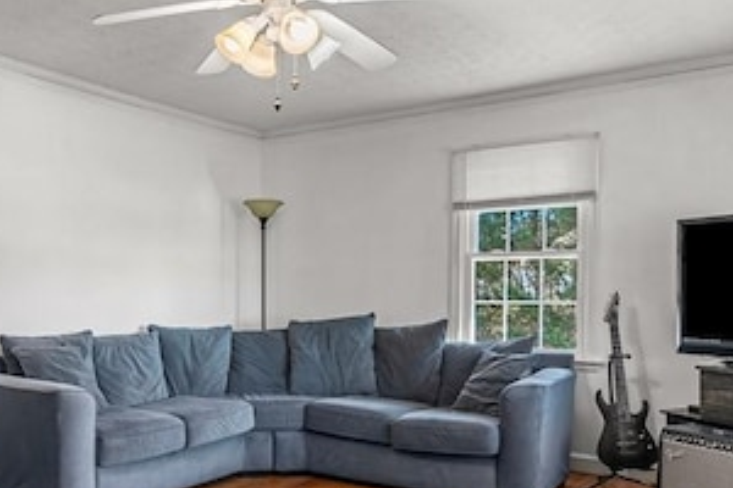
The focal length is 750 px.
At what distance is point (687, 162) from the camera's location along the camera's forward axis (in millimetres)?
4604

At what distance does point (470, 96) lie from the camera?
203 inches

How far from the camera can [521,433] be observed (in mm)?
3804

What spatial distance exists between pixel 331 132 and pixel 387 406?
7.63 ft

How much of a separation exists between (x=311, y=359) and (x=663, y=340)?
81.9 inches

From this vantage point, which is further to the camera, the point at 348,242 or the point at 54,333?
the point at 348,242

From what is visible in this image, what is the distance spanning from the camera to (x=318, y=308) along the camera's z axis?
18.9ft

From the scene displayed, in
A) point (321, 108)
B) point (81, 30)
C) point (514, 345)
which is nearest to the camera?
point (81, 30)

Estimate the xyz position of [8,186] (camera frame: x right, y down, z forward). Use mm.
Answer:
(-2064, -335, 4042)

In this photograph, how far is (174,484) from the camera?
3796 millimetres

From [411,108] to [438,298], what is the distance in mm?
1337

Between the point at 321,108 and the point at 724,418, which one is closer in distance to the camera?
the point at 724,418

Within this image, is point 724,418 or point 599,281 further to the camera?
point 599,281

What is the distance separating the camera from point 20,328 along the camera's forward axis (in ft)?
13.3

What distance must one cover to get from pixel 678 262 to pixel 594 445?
1.19 metres

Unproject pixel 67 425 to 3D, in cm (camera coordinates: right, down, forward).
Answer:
(-136, 83, 317)

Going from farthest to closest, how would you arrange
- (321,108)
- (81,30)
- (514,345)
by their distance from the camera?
(321,108) → (514,345) → (81,30)

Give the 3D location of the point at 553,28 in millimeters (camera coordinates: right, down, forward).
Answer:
(868, -1037, 3945)

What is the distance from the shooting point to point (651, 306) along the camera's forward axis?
4627 mm

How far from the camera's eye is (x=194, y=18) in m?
3.55

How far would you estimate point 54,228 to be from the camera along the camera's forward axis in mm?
4315

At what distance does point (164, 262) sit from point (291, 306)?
1185 mm

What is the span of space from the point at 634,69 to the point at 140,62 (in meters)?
2.82
